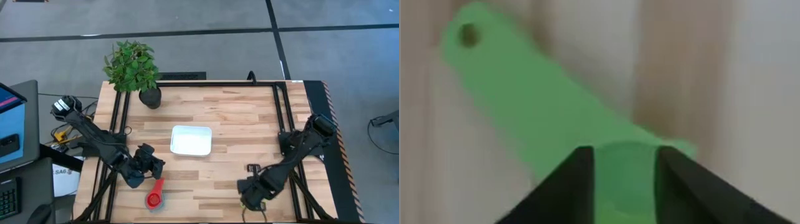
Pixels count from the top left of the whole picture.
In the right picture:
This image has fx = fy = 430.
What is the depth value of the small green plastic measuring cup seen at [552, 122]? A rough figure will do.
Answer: I'd say 148 mm.
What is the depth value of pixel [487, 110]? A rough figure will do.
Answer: I'd say 153 mm.
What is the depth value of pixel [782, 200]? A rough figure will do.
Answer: I'd say 180 mm.
